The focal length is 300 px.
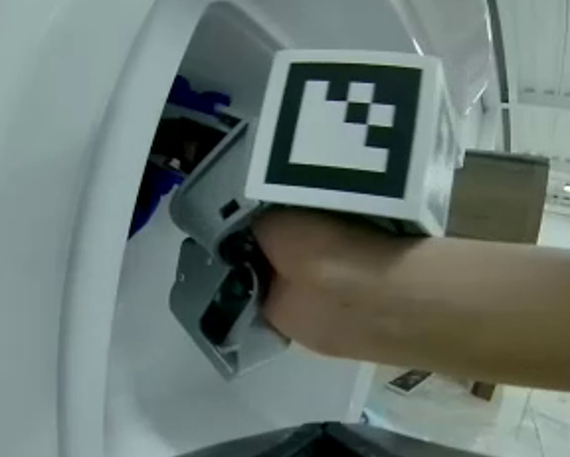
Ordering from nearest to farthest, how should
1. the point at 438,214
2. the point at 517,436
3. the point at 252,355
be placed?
the point at 438,214, the point at 252,355, the point at 517,436

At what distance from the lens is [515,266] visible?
0.278 ft

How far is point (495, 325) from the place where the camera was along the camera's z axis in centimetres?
8.0

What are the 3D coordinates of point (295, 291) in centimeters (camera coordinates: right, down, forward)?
(0.4, 2.6, 11.9)

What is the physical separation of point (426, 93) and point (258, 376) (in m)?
0.318

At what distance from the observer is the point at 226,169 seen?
0.125 m

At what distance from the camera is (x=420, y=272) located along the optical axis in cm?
9.7

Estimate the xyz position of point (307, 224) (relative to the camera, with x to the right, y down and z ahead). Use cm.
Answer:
(0.9, -0.2, 12.0)

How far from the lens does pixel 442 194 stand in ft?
0.391

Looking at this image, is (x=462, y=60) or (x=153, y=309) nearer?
(x=462, y=60)

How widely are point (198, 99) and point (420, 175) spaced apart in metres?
0.165

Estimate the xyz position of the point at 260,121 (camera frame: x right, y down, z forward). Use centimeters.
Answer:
(-0.9, -4.0, 11.1)

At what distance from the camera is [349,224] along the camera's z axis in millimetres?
118

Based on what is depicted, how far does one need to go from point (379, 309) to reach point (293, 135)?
0.069 meters

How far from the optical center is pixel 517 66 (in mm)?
2316

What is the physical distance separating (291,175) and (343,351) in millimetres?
70

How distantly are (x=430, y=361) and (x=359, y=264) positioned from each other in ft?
0.146

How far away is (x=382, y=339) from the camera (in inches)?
3.91

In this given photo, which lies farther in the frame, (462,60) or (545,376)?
(462,60)

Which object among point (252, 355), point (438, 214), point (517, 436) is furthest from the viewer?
point (517, 436)

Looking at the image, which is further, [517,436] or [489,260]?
[517,436]

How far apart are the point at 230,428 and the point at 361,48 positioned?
1.105ft

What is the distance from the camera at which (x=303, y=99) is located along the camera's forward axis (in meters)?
0.106
